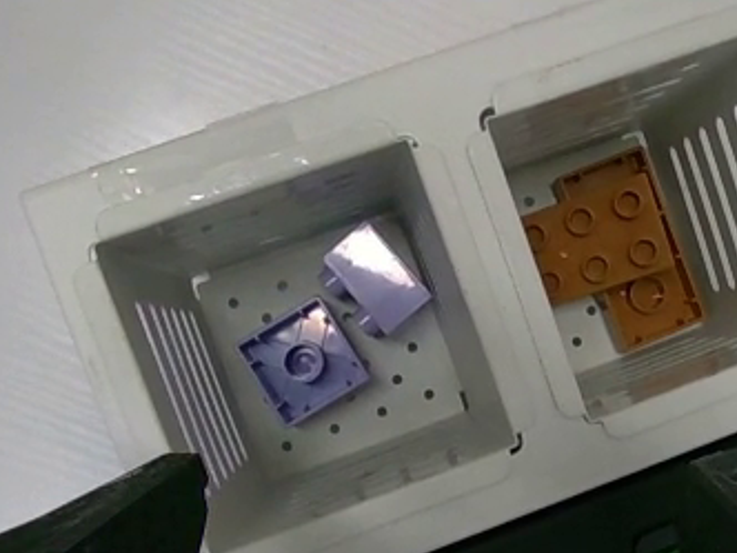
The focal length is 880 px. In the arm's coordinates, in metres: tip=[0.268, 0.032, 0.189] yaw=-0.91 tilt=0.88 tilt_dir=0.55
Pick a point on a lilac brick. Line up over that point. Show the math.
Lilac brick: pixel (305, 363)
Spot straight below the gripper: (395, 425)
Error right in the picture ≈ -0.030 m
Error up in the picture ≈ 0.021 m
Picture right, in the arm's axes = (cos(yaw), sin(yaw)) = (cos(-0.91), sin(-0.91)) = (0.614, -0.790)
Picture up, in the arm's axes = (-sin(yaw), cos(yaw)) = (0.790, 0.614)
Move = error right * picture right + error up * picture up = -0.030 * (0.614, -0.790) + 0.021 * (0.790, 0.614) = (-0.002, 0.037) m
Target = tip + move = (0.268, 0.032) + (-0.002, 0.037) = (0.266, 0.069) m
Distance to move = sqrt((-0.002)^2 + 0.037^2) = 0.037 m
Lined up before the move (within 0.02 m)? 0.037 >= 0.02, so no
